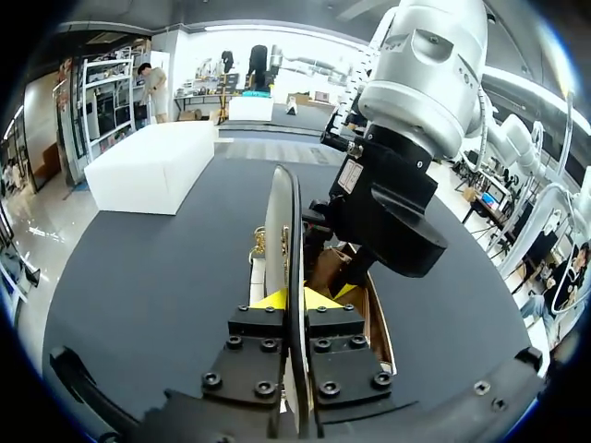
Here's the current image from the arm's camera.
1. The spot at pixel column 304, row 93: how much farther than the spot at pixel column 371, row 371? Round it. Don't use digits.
Three hundred sixty-five centimetres
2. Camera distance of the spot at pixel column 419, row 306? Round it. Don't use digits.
Thirty-one centimetres
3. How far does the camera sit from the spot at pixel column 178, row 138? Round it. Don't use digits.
Forty-five centimetres
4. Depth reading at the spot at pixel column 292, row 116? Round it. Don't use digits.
One hundred sixty-eight centimetres
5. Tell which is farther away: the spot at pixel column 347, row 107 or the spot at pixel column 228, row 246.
The spot at pixel column 228, row 246
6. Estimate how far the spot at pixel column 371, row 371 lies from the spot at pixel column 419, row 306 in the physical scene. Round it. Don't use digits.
Thirty-seven centimetres
